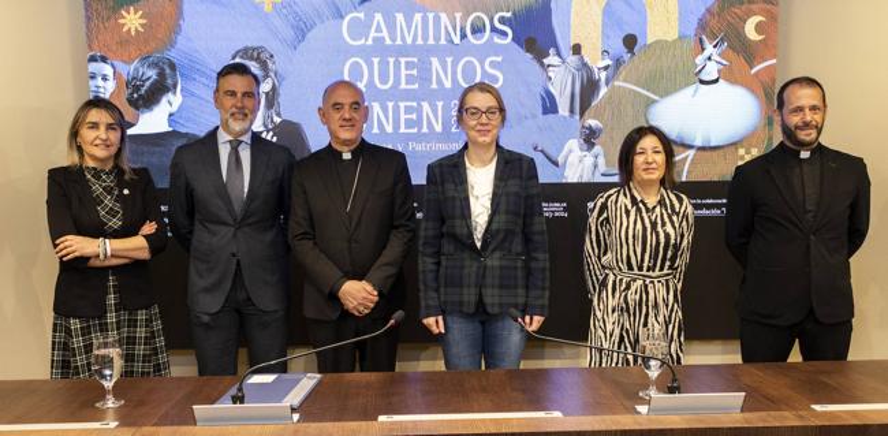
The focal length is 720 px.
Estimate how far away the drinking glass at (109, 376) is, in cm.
194.6
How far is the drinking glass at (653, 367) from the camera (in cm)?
199.8
